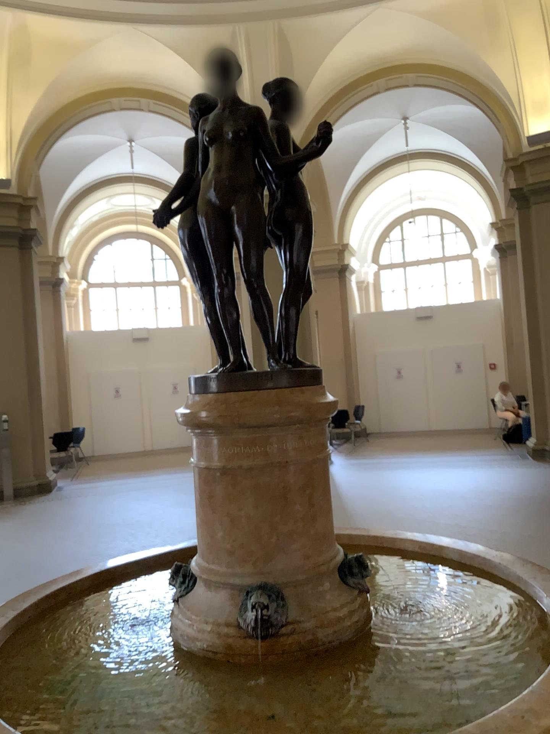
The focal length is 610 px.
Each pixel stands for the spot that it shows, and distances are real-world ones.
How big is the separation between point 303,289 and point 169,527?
3.28 m

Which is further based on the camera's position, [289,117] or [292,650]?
[289,117]

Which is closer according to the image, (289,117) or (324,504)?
(324,504)

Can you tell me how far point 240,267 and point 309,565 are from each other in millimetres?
917

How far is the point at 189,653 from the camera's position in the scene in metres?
1.80

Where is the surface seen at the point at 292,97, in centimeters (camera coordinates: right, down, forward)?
(5, -91, 209)

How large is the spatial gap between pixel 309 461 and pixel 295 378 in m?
0.26

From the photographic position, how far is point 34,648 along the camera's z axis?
82.4 inches

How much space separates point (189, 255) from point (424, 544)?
5.00ft

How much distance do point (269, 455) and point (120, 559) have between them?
1206mm

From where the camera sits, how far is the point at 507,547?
11.9ft

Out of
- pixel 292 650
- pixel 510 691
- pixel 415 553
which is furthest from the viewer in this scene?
pixel 415 553

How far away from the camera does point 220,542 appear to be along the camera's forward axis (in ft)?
6.02

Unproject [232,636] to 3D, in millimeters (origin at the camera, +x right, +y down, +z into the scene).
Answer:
(-124, 765, 1730)

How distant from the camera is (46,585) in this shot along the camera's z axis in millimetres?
2326

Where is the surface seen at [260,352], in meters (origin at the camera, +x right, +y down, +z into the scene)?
(-0.05, -0.04, 1.92)

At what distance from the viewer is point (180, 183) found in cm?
199

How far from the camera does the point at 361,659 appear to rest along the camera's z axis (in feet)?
6.01

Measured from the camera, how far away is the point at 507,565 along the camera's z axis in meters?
2.21

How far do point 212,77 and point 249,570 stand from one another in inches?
59.0

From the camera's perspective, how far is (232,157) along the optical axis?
6.04 ft

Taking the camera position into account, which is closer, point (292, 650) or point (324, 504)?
point (292, 650)

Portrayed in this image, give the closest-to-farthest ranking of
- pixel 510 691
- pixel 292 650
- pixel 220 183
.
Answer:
1. pixel 510 691
2. pixel 292 650
3. pixel 220 183
